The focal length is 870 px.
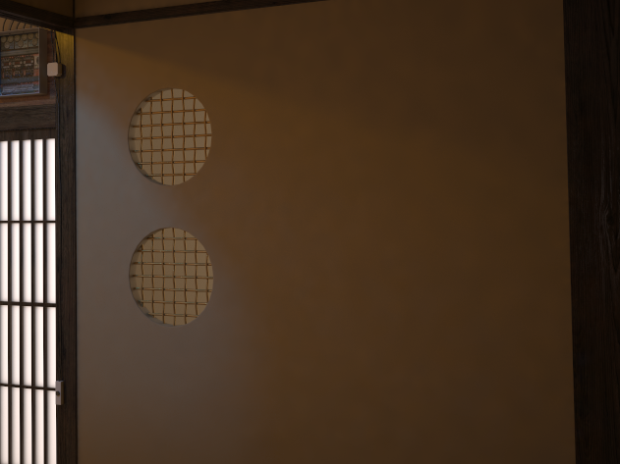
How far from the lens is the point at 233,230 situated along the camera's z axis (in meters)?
3.59

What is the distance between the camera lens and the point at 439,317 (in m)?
3.25

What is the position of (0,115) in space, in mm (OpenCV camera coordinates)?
(-1451, -548, 4069)

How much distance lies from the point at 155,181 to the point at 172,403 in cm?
94

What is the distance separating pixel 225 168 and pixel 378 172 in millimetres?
673

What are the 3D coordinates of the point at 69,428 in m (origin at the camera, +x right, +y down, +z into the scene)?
(-1.07, 0.87, 3.97)

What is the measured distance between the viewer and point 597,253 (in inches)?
118

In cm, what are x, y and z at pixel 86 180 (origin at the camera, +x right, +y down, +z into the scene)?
(-99, -23, 389)

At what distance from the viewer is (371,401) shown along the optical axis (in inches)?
133

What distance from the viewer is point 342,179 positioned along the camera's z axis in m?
3.39

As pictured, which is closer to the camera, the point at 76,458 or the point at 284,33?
the point at 284,33

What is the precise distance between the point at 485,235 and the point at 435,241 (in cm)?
19

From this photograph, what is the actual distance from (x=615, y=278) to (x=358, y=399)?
3.51 feet

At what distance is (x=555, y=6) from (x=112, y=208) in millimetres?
2040

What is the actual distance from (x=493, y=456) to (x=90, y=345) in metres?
1.81

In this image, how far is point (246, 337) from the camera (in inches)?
141

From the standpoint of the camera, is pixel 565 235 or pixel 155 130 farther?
pixel 155 130

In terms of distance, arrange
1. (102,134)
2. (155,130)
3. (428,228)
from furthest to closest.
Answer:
(155,130)
(102,134)
(428,228)

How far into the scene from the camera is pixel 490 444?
3198 millimetres

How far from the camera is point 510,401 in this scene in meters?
3.16

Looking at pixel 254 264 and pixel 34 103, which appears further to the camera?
pixel 34 103

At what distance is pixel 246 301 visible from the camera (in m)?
3.58

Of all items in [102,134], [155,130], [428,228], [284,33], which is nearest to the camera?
[428,228]
